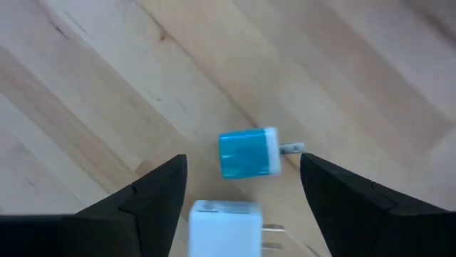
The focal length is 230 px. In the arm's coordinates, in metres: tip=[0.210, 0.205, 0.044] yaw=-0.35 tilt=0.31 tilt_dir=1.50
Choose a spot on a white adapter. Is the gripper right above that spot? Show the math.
White adapter: pixel (225, 222)
Spot straight below the gripper: (248, 154)
Gap right in the picture ≈ -0.014 m
Gap up in the picture ≈ -0.042 m
Picture right, in the arm's axes = (cos(yaw), sin(yaw)) = (cos(-0.35), sin(-0.35)) = (0.939, -0.343)
Picture up, in the arm's axes = (-sin(yaw), cos(yaw)) = (0.343, 0.939)
Move = gap right × picture right + gap up × picture up = -0.014 × (0.939, -0.343) + (-0.042) × (0.343, 0.939) = (-0.028, -0.035) m
Goal = tip + move = (0.210, 0.205) + (-0.028, -0.035) = (0.182, 0.170) m
Distance to move = √((-0.028)² + (-0.035)²) = 0.045 m
Lined up (within 0.02 m)? 0.045 ≥ 0.02, so no
